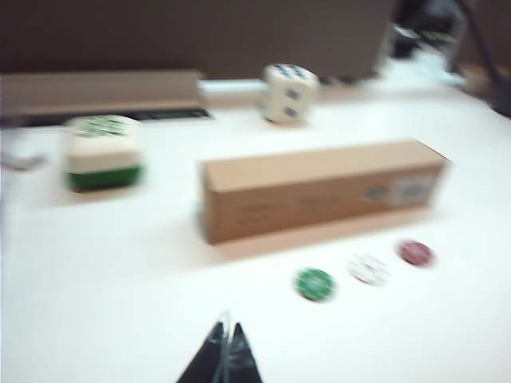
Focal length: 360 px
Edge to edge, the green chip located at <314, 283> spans 3.5 centimetres.
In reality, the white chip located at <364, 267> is 3.8 centimetres wide.
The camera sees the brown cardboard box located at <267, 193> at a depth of 36.4 centimetres.
